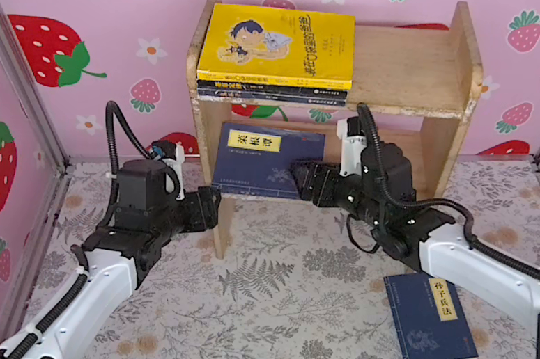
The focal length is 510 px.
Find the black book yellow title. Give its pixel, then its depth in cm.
(278, 94), 70.8 cm
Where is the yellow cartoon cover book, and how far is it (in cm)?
(262, 45), 72.2 cm
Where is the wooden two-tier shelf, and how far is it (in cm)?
(426, 72), 75.2 cm
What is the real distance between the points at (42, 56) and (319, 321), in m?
0.79
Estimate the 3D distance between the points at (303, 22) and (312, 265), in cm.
49.7
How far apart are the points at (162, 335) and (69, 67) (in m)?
0.60
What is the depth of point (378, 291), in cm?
101.1
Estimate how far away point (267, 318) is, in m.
0.98
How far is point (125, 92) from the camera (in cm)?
113.3
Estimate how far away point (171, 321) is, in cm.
97.2
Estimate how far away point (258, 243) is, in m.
1.09
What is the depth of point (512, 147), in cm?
126.8
